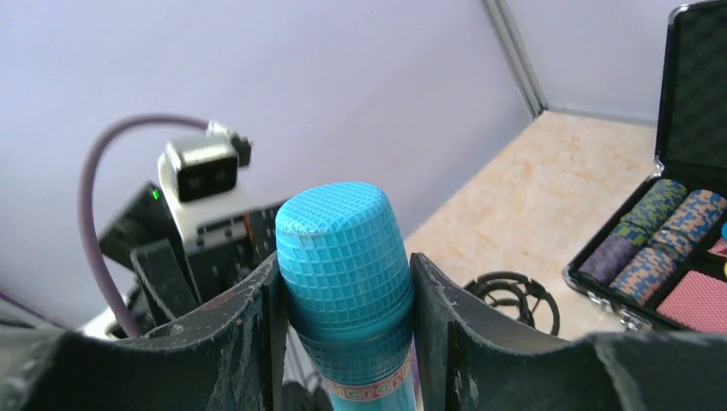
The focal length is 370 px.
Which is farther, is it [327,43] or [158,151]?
[327,43]

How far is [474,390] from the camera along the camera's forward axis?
66mm

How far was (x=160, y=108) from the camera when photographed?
0.594 meters

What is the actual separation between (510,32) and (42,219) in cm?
91.9

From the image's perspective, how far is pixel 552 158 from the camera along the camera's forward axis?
710 millimetres

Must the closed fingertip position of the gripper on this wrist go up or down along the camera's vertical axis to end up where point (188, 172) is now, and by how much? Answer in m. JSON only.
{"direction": "up", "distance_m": 0.044}

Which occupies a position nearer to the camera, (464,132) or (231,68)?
(231,68)

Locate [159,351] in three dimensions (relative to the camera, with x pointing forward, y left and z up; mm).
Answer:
(44, 25, -17)

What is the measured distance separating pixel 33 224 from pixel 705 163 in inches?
38.66

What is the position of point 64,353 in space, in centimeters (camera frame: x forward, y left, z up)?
(3.4, 2.7, -1.3)

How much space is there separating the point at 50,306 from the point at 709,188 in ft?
3.313

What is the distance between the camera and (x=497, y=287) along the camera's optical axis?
1.220 feet

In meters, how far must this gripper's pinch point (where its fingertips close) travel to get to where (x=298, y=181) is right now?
0.589

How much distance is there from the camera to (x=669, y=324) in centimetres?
38.9

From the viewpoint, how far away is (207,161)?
0.795 ft

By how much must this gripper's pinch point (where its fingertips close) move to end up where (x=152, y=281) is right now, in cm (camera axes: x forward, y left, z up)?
(6.8, 12.1, -2.3)

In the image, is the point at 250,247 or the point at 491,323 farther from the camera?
the point at 250,247

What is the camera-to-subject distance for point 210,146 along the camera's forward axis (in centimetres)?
24.7

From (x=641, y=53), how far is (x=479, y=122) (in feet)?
1.034

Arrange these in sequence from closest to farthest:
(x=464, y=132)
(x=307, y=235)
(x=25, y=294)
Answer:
(x=307, y=235) → (x=25, y=294) → (x=464, y=132)

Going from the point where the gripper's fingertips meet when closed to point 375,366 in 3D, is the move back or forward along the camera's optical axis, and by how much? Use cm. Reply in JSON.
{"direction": "back", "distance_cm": 2.5}

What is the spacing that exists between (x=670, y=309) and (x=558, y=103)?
53.1 cm

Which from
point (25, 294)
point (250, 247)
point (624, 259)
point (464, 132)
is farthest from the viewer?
point (464, 132)

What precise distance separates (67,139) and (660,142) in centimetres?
86.7

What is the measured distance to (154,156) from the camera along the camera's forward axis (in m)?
0.612

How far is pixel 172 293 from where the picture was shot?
0.722 feet

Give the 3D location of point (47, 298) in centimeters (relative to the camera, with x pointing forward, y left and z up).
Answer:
(62.5, 54.0, -15.4)
